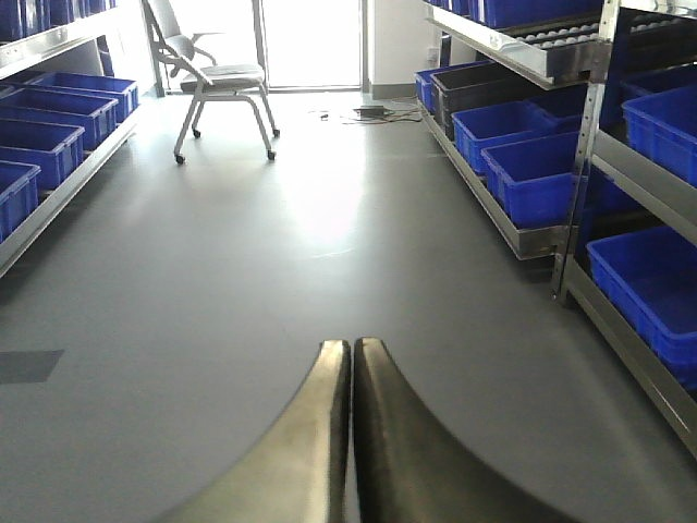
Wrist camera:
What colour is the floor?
Grey.
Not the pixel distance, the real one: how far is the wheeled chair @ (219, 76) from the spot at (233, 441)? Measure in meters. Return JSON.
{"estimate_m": 2.20}
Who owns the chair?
I can't tell from the photo who owns it.
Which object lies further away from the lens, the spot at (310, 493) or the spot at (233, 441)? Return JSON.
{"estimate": "spot at (233, 441)"}
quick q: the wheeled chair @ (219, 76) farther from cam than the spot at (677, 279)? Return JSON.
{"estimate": true}
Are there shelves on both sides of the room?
Yes, there are shelves on the left and the right.
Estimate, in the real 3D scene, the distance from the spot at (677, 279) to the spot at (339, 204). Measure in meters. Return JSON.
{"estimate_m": 1.44}
